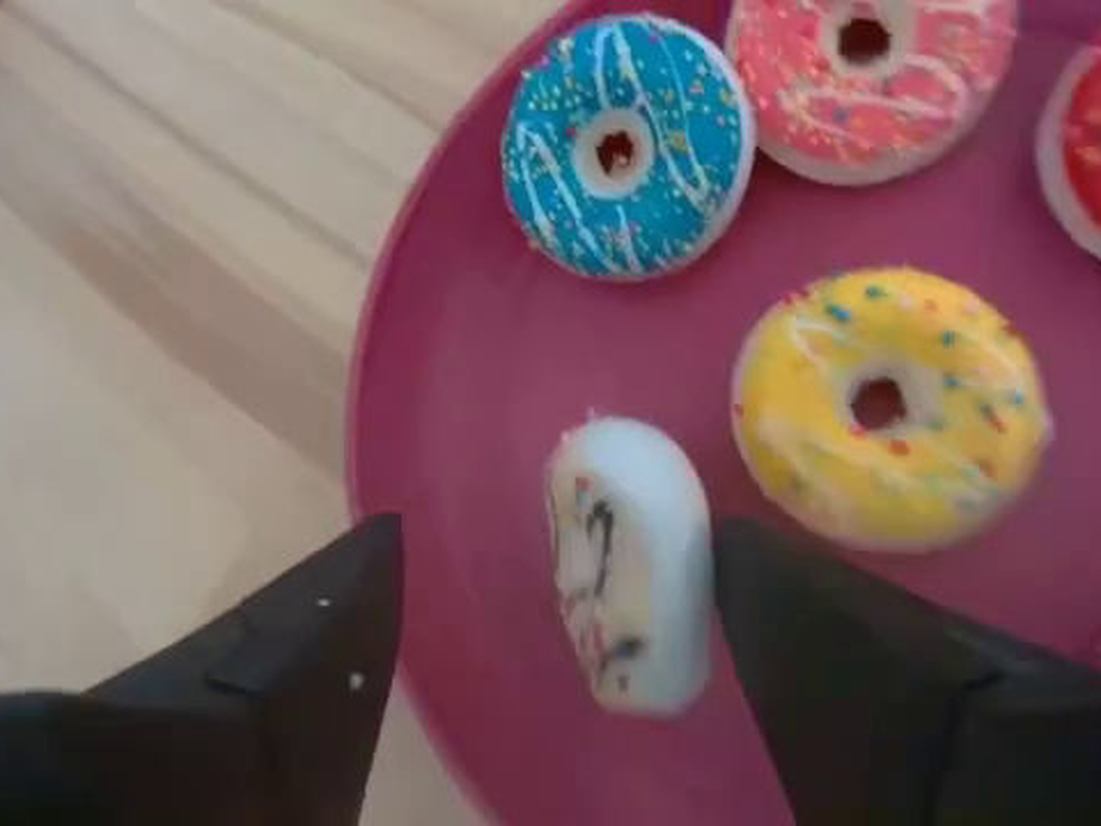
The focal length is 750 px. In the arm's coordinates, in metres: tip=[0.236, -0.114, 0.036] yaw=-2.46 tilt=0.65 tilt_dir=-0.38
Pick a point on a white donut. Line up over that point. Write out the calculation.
White donut: at (629, 558)
Spot straight below the gripper: (587, 549)
Error right in the picture ≈ 0.007 m
Error up in the picture ≈ -0.001 m
Picture right, in the arm's axes = (cos(yaw), sin(yaw)) = (cos(-2.46), sin(-2.46)) = (-0.777, -0.630)
Picture up, in the arm's axes = (-sin(yaw), cos(yaw)) = (0.630, -0.777)
Move = error right × picture right + error up × picture up = 0.007 × (-0.777, -0.630) + (-0.001) × (0.630, -0.777) = (-0.006, -0.004) m
New position = tip + move = (0.236, -0.114) + (-0.006, -0.004) = (0.230, -0.118) m
Length of the move = √((-0.006)² + (-0.004)²) = 0.007 m
Lined up before moving (within 0.02 m)? 0.007 < 0.02, so yes
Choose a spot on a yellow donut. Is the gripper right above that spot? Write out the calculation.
Yellow donut: at (888, 407)
Spot straight below the gripper: (587, 549)
Error right in the picture ≈ 0.048 m
Error up in the picture ≈ 0.024 m
Picture right, in the arm's axes = (cos(yaw), sin(yaw)) = (cos(-2.46), sin(-2.46)) = (-0.777, -0.630)
Picture up, in the arm's axes = (-sin(yaw), cos(yaw)) = (0.630, -0.777)
Move = error right × picture right + error up × picture up = 0.048 × (-0.777, -0.630) + 0.024 × (0.630, -0.777) = (-0.022, -0.049) m
New position = tip + move = (0.236, -0.114) + (-0.022, -0.049) = (0.214, -0.163) m
Length of the move = √((-0.022)² + (-0.049)²) = 0.054 m
Lined up (within 0.02 m)? 0.054 ≥ 0.02, so no
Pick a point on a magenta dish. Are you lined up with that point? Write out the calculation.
Magenta dish: at (455, 460)
Spot straight below the gripper: (587, 549)
Error right in the picture ≈ -0.036 m
Error up in the picture ≈ 0.020 m
Picture right, in the arm's axes = (cos(yaw), sin(yaw)) = (cos(-2.46), sin(-2.46)) = (-0.777, -0.630)
Picture up, in the arm's axes = (-sin(yaw), cos(yaw)) = (0.630, -0.777)
Move = error right × picture right + error up × picture up = -0.036 × (-0.777, -0.630) + 0.020 × (0.630, -0.777) = (0.041, 0.007) m
New position = tip + move = (0.236, -0.114) + (0.041, 0.007) = (0.277, -0.107) m
Length of the move = √(0.041² + 0.007²) = 0.042 m
Lined up (within 0.02 m)? 0.042 ≥ 0.02, so no
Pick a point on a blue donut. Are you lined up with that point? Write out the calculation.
Blue donut: at (625, 145)
Spot straight below the gripper: (587, 549)
Error right in the picture ≈ 0.006 m
Error up in the picture ≈ 0.076 m
Picture right, in the arm's axes = (cos(yaw), sin(yaw)) = (cos(-2.46), sin(-2.46)) = (-0.777, -0.630)
Picture up, in the arm's axes = (-sin(yaw), cos(yaw)) = (0.630, -0.777)
Move = error right × picture right + error up × picture up = 0.006 × (-0.777, -0.630) + 0.076 × (0.630, -0.777) = (0.043, -0.063) m
New position = tip + move = (0.236, -0.114) + (0.043, -0.063) = (0.279, -0.177) m
Length of the move = √(0.043² + (-0.063)²) = 0.076 m
Lined up (within 0.02 m)? 0.076 ≥ 0.02, so no
